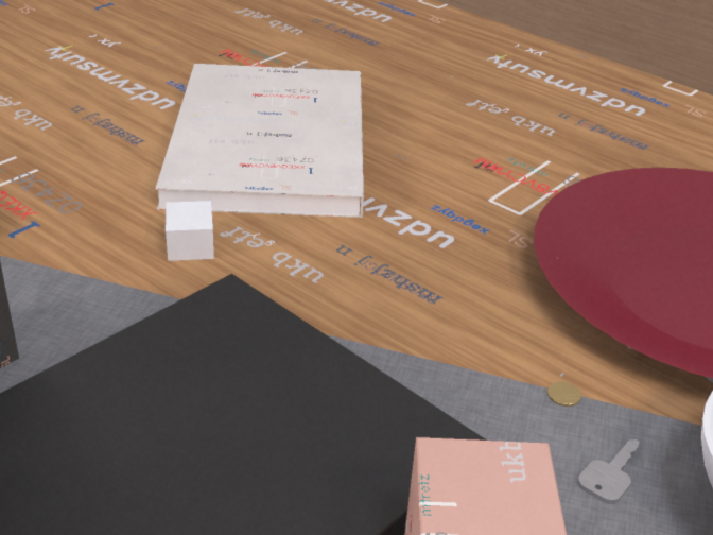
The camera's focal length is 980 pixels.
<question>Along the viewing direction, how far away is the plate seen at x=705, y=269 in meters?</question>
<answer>I'd say 0.714 m.</answer>
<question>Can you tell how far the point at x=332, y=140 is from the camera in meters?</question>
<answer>Around 0.815 m.</answer>
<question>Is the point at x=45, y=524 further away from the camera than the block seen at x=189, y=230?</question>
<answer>No</answer>
